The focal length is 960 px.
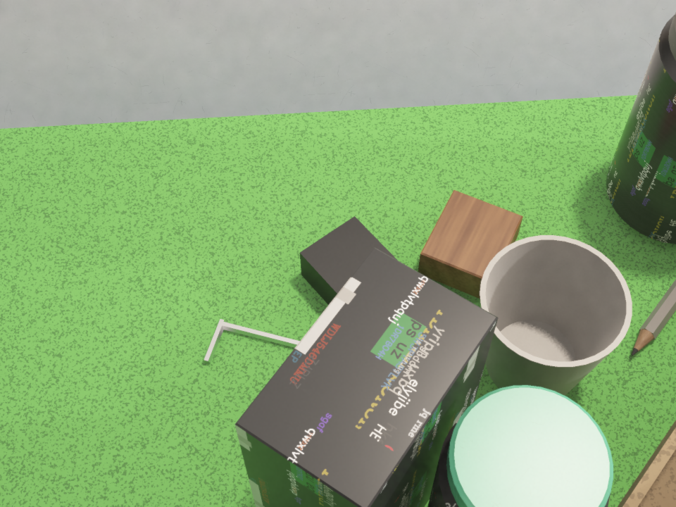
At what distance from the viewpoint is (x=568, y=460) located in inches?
15.66

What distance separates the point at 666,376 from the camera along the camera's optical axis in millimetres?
569

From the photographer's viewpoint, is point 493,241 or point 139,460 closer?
point 139,460

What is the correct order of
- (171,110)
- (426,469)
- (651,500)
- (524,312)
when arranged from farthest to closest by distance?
(171,110)
(524,312)
(651,500)
(426,469)

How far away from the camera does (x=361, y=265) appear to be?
42.2 centimetres

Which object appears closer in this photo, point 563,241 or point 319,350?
point 319,350

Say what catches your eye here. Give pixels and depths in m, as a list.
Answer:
- block (467, 241): 0.590 m
- cup (553, 312): 0.574 m

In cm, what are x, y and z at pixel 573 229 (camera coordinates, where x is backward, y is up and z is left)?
(-62.5, 1.6, -15.3)

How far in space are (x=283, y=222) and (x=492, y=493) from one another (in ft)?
0.930

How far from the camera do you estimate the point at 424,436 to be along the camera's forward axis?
39.6 cm

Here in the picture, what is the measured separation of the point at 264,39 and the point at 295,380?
625mm

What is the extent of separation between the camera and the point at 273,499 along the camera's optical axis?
440 mm

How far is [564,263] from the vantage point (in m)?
0.542

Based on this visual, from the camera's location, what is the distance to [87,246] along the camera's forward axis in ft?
2.034

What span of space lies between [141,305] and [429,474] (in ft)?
0.724

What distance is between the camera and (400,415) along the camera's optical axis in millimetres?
385

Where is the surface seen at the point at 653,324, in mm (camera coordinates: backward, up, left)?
(-576, -42, -189)

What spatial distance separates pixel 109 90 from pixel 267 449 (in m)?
0.702
